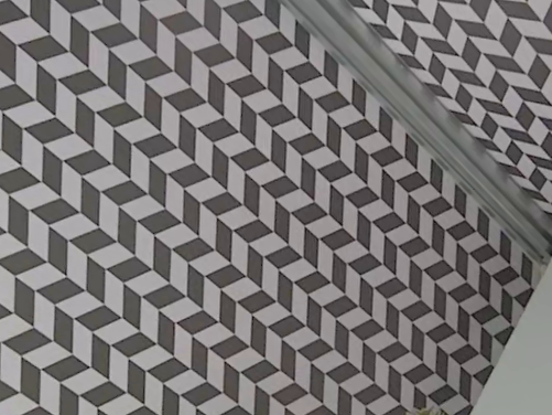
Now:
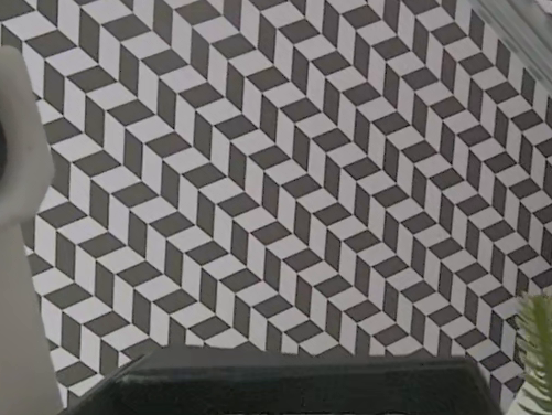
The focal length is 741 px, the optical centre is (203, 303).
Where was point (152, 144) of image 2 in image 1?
[77, 241]
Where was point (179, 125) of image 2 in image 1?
[103, 224]
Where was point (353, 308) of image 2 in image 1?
[280, 392]
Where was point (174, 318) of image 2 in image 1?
[102, 410]
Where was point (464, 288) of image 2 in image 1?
[387, 367]
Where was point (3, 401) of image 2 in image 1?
out of view
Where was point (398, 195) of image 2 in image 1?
[319, 281]
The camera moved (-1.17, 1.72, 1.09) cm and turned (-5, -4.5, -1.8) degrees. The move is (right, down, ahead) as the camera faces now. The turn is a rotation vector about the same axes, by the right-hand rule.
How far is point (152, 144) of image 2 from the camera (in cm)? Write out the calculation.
Same point in image 1: (77, 241)
Lens distortion: small, but non-square pixels can throw off triangulation
Estimated depth ~ 62.7 cm
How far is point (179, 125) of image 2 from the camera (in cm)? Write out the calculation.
Same point in image 1: (103, 224)
Lens distortion: small, but non-square pixels can throw off triangulation
Estimated depth ~ 63.2 cm
